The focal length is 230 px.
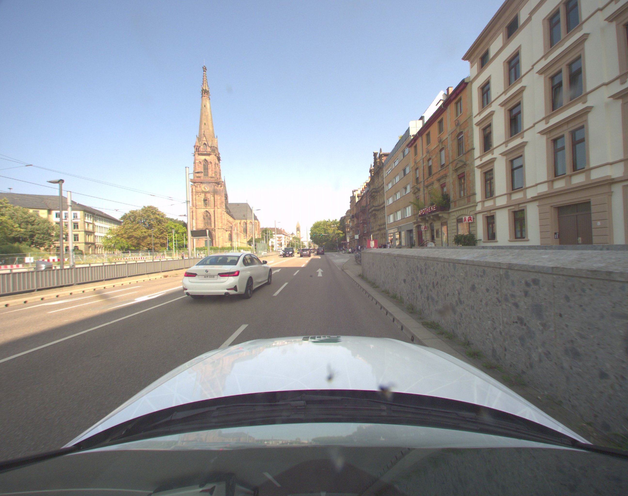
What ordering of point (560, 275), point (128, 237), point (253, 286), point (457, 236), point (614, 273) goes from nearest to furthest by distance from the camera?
point (614, 273), point (560, 275), point (253, 286), point (457, 236), point (128, 237)

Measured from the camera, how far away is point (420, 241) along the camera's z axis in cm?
3153

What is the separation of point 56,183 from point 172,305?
1008cm

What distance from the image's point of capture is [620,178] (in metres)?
10.1

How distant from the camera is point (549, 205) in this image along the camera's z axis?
1332 centimetres

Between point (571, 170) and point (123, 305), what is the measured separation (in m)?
20.5

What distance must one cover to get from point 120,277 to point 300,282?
1055 centimetres

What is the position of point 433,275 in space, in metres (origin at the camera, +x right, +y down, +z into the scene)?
(2.09, 0.53, 4.28)

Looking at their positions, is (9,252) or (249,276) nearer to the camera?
(249,276)

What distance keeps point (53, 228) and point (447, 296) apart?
10526cm

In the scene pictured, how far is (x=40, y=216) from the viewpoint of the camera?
7029 cm

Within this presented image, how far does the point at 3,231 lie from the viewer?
45842 mm

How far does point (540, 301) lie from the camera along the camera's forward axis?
219 cm

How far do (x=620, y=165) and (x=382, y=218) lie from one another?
38440 millimetres

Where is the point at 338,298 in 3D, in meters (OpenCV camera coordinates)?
(0.61, 1.59, 7.24)

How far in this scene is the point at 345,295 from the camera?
7800mm

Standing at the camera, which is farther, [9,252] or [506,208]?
[9,252]

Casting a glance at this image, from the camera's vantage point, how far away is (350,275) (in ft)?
41.1

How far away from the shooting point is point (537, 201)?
46.9 feet

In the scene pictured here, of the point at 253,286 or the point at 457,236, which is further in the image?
the point at 457,236

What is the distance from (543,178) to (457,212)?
8.46 meters

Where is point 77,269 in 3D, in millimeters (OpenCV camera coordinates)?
(-11096, 1054, 10845)

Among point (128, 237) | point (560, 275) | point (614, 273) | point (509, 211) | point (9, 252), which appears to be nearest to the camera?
point (614, 273)
